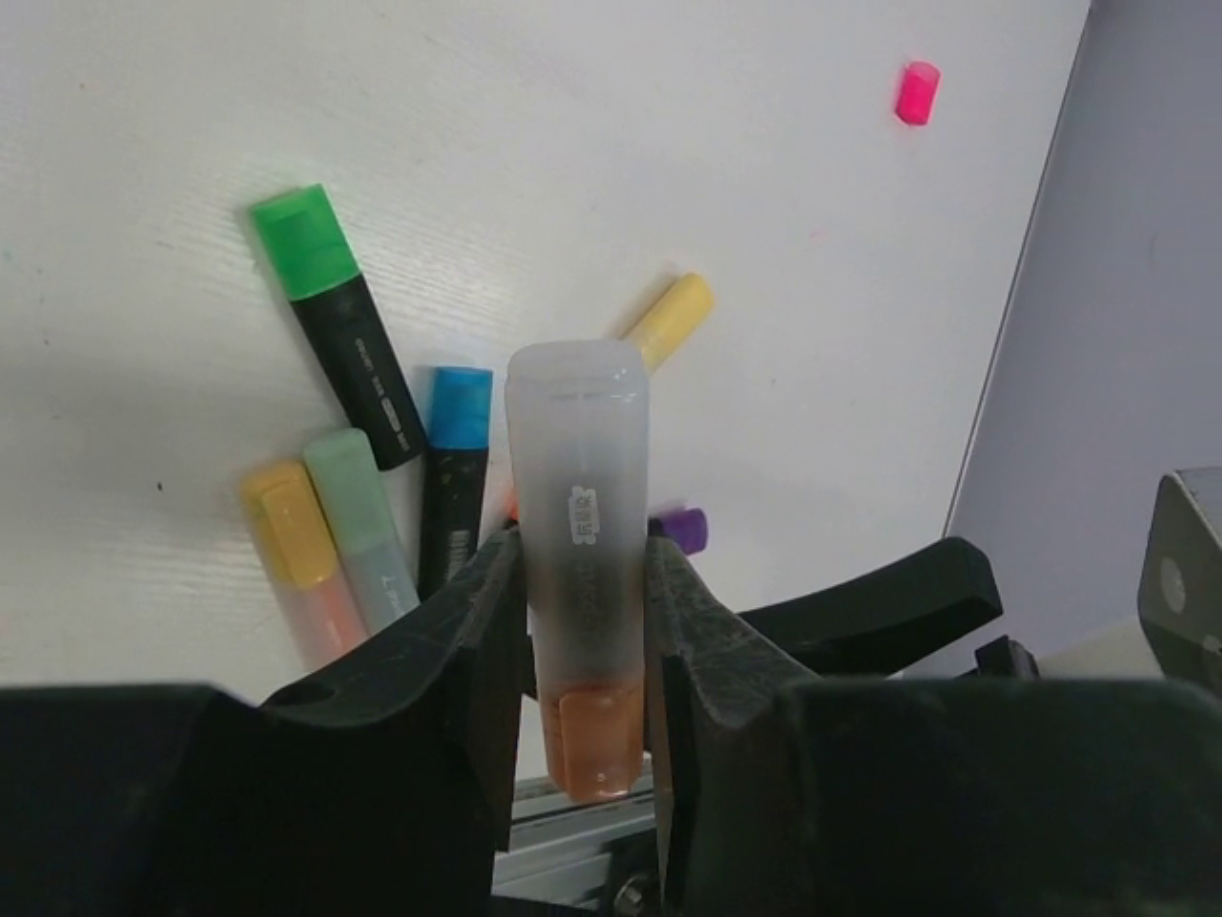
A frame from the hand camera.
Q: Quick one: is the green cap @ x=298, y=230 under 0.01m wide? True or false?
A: false
